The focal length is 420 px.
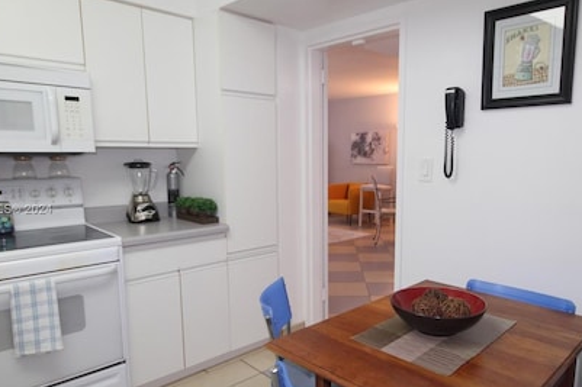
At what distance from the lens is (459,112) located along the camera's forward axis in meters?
2.05

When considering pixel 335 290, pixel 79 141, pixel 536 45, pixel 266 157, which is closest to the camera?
pixel 536 45

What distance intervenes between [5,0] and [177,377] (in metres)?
2.14

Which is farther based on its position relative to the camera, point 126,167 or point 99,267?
point 126,167

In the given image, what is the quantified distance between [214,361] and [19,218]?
1366 millimetres

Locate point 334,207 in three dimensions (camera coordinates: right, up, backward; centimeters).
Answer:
(81, -27, -733)

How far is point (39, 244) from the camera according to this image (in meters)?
2.04

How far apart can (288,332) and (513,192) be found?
4.10ft

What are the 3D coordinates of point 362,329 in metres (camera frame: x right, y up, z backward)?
(0.24, -0.46, -1.37)

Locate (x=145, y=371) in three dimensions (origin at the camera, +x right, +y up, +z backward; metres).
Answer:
(-0.79, -0.99, -2.34)

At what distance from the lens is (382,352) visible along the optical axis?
1.19 m

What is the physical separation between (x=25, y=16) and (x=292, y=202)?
5.84 ft

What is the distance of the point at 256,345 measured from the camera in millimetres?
2842

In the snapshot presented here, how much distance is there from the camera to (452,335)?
1.26 m

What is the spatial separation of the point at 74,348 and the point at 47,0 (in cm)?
172

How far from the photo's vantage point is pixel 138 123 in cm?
257

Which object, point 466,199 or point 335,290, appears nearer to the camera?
point 466,199

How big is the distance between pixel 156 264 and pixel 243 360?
35.4 inches

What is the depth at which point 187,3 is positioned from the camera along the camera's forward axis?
2.70m

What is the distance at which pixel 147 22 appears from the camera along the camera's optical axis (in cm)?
257

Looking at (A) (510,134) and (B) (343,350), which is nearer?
(B) (343,350)

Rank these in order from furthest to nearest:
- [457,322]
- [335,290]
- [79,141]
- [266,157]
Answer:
[335,290], [266,157], [79,141], [457,322]

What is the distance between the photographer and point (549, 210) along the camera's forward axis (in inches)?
70.7
